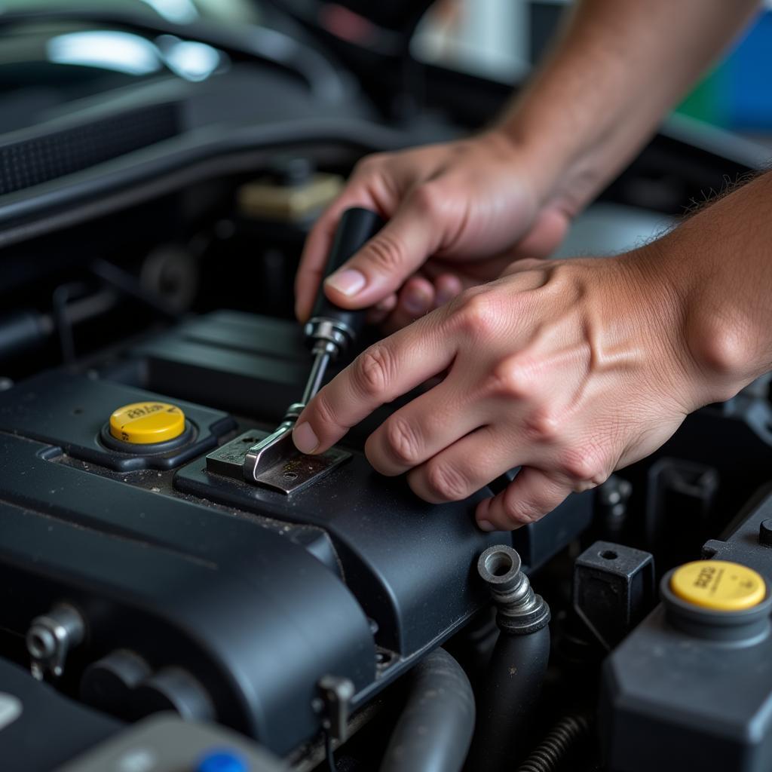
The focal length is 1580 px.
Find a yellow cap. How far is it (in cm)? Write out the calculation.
Location: (718, 585)
Opposite edges: (670, 580), (766, 590)
Size in the image = sqrt((766 - 670)**2 + (590 - 580)**2) = 97 px
True size ~ 3.8 cm
Depth = focal length * true size / size in the image = 1580 * 3.8 / 97 = 61.9 cm
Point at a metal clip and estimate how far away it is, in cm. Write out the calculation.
Location: (336, 705)
Opposite edges: (335, 675), (339, 742)
Size in the image = sqrt((339 - 335)**2 + (742 - 675)**2) = 67 px
True size ~ 2.6 cm
Depth = focal length * true size / size in the image = 1580 * 2.6 / 67 = 61.3 cm
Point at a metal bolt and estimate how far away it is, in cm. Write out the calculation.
Location: (53, 639)
Opposite edges: (34, 677), (71, 606)
Size in the image = sqrt((71 - 34)**2 + (677 - 606)**2) = 80 px
True size ~ 3.2 cm
Depth = focal length * true size / size in the image = 1580 * 3.2 / 80 = 63.2 cm
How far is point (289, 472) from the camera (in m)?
0.716
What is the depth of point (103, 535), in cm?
66.0
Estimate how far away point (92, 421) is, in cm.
76.4
